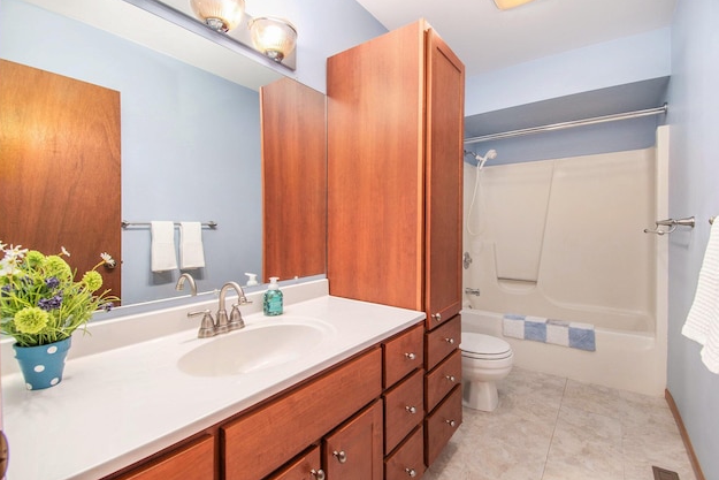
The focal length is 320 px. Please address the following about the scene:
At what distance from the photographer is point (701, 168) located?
1.45 metres

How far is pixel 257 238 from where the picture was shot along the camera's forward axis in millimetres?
1358

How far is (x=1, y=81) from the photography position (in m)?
0.77

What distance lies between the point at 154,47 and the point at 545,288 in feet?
10.9

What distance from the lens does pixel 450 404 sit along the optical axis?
1561 mm

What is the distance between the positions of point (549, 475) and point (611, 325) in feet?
5.93

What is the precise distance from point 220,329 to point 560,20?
2553mm

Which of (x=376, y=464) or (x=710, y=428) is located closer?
(x=376, y=464)

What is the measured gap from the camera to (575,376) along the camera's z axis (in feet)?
7.84

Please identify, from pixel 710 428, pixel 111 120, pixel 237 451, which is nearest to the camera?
pixel 237 451

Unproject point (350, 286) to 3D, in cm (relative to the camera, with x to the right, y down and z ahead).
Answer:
(-4, 22, 156)

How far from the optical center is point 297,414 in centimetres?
78

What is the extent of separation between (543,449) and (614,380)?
3.37ft

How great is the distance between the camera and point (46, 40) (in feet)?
2.76

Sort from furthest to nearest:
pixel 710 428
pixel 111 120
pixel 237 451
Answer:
pixel 710 428, pixel 111 120, pixel 237 451

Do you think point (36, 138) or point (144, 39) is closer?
point (36, 138)

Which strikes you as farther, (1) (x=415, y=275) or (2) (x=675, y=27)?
(2) (x=675, y=27)

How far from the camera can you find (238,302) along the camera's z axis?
3.76 ft

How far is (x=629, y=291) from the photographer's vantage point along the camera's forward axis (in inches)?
106

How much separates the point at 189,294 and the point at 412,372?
0.89m

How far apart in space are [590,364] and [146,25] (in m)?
3.13

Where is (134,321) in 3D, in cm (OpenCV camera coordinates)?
(-68, 24, 97)

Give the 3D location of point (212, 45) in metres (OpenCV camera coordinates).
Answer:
(-0.55, -0.72, 1.19)
